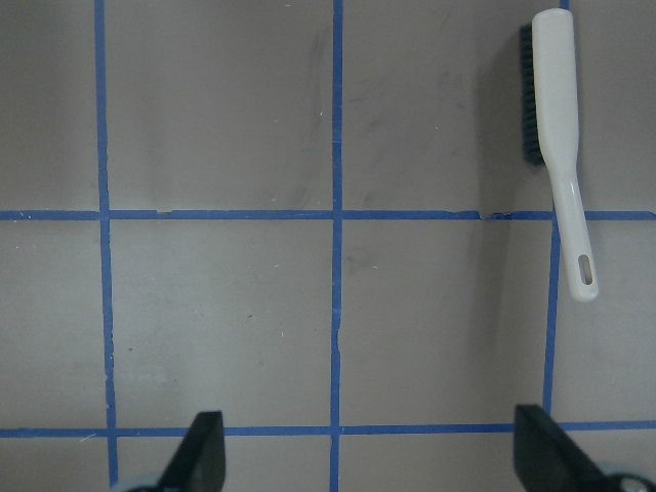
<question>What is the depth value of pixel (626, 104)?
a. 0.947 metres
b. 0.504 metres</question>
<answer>b</answer>
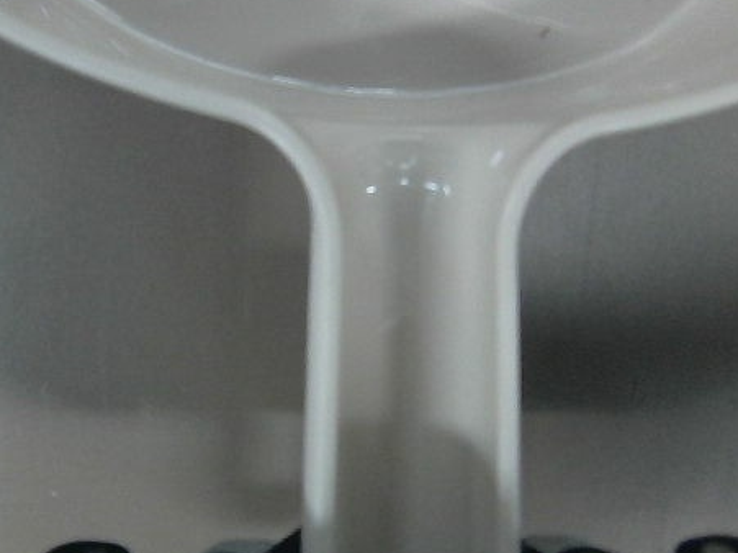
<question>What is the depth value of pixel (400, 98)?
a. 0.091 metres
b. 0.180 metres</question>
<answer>b</answer>
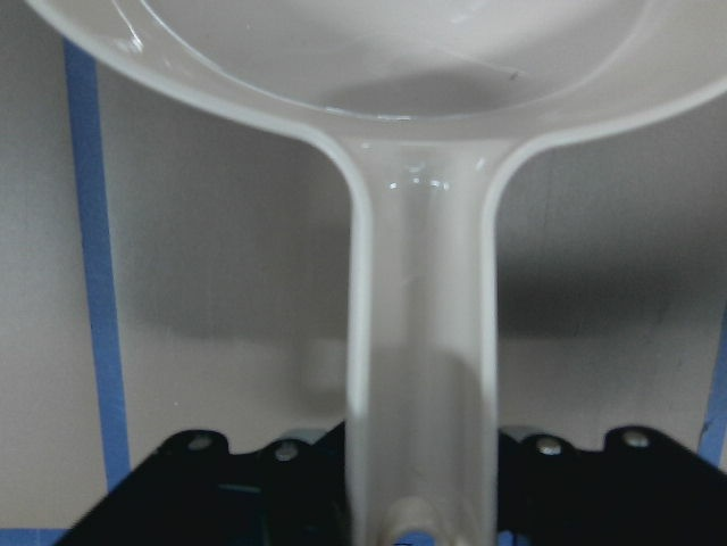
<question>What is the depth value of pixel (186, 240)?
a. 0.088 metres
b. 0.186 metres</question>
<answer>b</answer>
